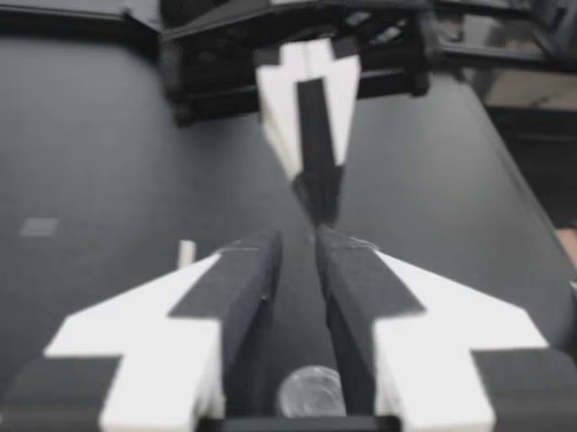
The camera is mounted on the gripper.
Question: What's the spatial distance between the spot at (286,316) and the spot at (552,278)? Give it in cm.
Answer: Around 22.0 cm, point to point.

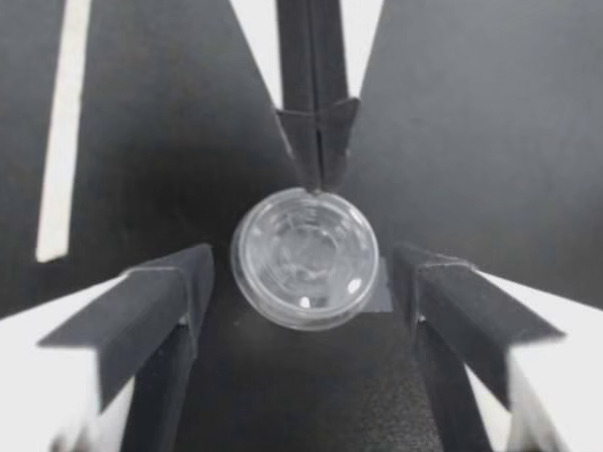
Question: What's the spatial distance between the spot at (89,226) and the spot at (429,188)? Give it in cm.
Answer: Around 12.7 cm, point to point.

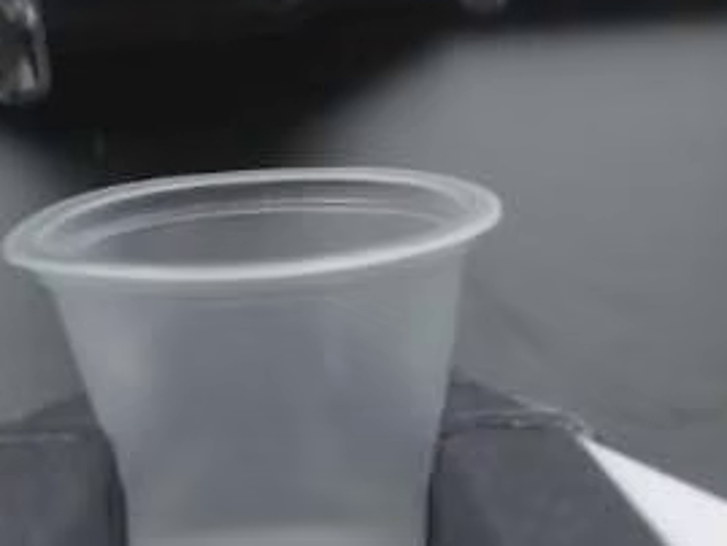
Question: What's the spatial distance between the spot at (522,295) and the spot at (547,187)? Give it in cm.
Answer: Around 5.3 cm, point to point.

